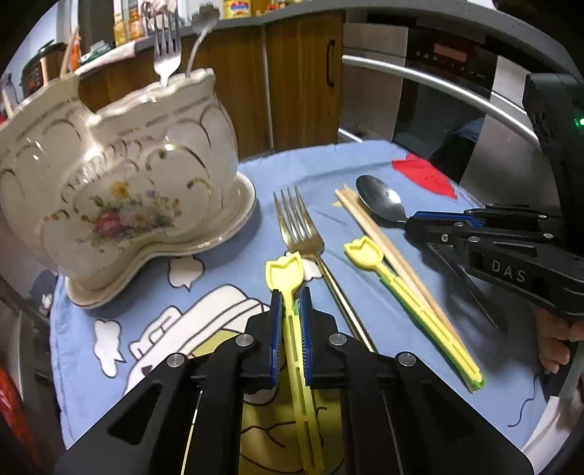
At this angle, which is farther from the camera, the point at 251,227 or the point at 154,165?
the point at 251,227

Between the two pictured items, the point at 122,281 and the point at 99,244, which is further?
the point at 122,281

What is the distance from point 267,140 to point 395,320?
3.595 ft

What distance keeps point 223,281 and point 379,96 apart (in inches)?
20.73

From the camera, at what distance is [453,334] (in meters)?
0.11

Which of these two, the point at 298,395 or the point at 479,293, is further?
the point at 479,293

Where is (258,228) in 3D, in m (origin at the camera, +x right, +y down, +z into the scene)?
(-0.027, -0.010, 0.175)

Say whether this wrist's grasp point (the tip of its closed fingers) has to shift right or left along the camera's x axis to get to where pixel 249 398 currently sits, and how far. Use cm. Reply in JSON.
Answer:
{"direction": "left", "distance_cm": 2.3}

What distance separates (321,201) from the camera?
0.19 m

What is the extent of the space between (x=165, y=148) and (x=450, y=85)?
0.41m

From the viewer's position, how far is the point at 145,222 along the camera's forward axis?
0.11 m

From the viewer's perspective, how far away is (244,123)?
919mm

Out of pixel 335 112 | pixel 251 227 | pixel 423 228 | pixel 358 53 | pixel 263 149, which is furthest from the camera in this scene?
pixel 263 149

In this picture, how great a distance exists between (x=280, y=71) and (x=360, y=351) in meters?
0.94

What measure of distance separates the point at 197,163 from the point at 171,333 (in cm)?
10.4

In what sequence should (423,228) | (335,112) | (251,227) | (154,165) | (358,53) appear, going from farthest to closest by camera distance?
1. (335,112)
2. (358,53)
3. (251,227)
4. (423,228)
5. (154,165)

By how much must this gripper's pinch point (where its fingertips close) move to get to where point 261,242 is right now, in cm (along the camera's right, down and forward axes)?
(-2.3, -3.4, 3.7)

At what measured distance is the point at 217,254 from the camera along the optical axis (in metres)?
0.16

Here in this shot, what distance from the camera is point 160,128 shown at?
83mm

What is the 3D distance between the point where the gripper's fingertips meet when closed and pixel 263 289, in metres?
0.02

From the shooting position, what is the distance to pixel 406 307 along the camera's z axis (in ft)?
0.41

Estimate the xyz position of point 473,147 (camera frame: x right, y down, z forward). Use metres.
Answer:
(0.337, -0.175, 0.289)

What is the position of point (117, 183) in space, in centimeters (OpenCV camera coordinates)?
(-9.0, -3.0, 8.7)

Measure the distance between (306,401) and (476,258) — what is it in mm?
114

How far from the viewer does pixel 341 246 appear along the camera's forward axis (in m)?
0.16

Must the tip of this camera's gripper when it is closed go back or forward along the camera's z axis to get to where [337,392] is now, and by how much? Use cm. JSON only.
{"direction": "back", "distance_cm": 3.2}

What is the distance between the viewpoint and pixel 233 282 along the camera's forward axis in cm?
14.6
